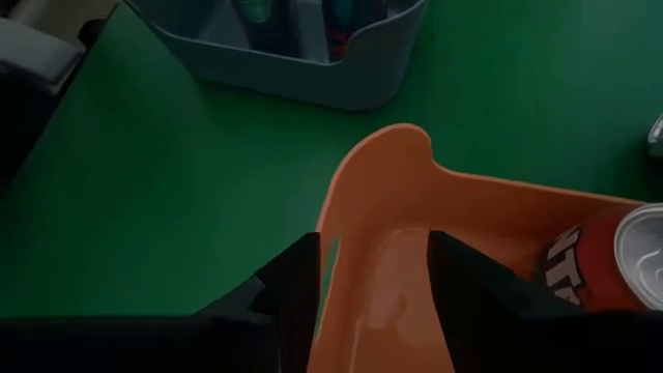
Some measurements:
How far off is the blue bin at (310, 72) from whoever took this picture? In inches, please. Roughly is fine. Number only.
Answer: 11
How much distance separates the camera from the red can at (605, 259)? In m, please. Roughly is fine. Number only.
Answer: 0.14
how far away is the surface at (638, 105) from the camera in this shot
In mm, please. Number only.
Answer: 317
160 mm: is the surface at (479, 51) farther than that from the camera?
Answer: yes
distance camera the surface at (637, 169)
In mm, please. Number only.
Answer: 289
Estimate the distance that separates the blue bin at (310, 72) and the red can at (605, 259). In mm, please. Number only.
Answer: 229
